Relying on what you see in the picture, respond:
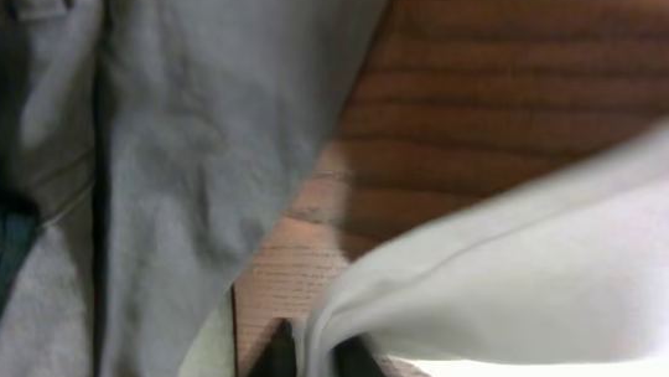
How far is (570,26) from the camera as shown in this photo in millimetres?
116

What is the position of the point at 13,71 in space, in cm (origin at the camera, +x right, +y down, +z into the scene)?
(-7.4, -2.7, 8.9)

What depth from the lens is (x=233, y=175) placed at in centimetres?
13.3

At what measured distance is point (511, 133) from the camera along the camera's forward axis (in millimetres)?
126

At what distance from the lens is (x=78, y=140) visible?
0.339 ft

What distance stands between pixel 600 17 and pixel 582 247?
0.067 metres

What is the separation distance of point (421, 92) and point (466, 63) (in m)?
0.015

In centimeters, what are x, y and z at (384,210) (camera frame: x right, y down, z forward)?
(1.7, 0.8, 14.3)

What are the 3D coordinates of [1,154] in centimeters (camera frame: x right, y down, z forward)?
(-7.6, -0.8, 8.7)

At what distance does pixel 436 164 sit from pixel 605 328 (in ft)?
0.248

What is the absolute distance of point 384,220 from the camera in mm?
144

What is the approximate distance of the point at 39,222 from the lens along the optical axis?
0.091 m

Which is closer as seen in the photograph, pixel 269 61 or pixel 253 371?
pixel 253 371

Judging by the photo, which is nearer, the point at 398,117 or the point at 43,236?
the point at 43,236

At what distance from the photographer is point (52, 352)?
0.105 meters

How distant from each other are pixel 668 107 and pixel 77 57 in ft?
0.517

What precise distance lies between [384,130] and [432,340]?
78mm

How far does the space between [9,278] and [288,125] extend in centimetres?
8.6

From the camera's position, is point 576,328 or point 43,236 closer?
point 43,236

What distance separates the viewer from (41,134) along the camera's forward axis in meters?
0.093

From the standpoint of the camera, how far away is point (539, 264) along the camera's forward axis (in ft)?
0.435

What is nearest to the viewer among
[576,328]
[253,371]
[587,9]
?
[253,371]

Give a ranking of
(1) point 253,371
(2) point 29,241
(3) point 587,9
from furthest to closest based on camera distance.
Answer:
(3) point 587,9 > (2) point 29,241 > (1) point 253,371
